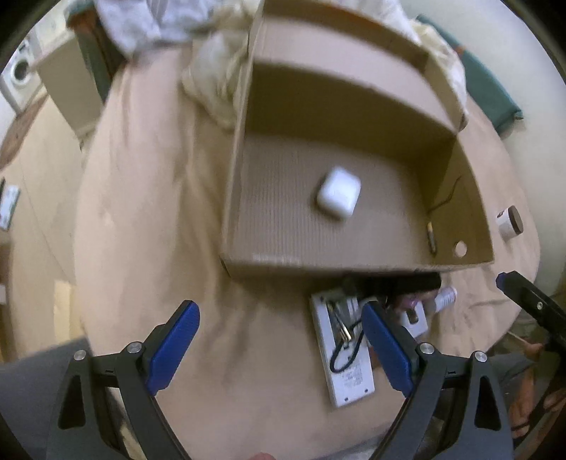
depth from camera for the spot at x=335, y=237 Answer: 23 centimetres from the camera.
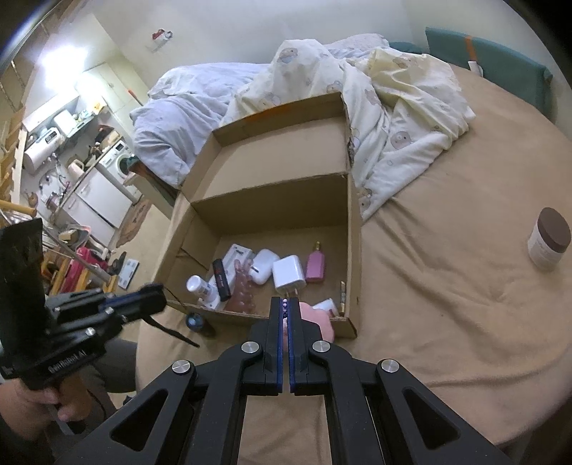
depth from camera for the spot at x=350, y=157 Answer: 25 centimetres from the camera.
